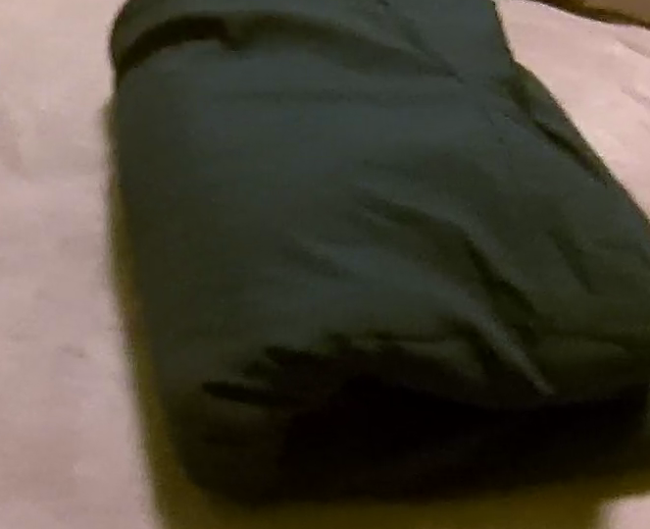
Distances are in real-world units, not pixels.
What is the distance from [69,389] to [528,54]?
1.832ft

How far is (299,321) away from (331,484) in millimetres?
84

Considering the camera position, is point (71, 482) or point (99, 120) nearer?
point (71, 482)

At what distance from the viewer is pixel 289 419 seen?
0.248 m

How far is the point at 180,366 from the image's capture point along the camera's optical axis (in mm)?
248

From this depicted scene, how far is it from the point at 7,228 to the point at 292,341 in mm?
240

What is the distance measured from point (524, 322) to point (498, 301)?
0.012 m

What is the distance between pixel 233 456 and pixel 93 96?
14.17 inches

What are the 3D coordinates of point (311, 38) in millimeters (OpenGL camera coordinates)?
(-4, 116, -367)

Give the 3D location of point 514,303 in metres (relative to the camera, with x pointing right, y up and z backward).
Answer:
(0.071, -0.013, -0.270)

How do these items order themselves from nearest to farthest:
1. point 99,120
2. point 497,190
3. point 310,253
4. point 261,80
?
point 310,253 < point 497,190 < point 261,80 < point 99,120

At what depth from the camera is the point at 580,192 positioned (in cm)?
29.5

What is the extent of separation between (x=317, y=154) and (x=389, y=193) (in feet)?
0.111

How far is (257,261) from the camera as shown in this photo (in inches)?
9.98

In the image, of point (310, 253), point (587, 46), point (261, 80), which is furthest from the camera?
point (587, 46)

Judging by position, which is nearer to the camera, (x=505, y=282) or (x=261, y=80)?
(x=505, y=282)

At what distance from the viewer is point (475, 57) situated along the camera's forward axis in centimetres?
36.8

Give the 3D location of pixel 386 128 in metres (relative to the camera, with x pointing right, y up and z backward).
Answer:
(0.027, 0.058, -0.307)

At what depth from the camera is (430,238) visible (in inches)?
10.72

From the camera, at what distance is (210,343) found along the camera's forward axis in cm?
24.5

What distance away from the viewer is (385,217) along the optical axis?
272mm

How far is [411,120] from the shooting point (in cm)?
31.4
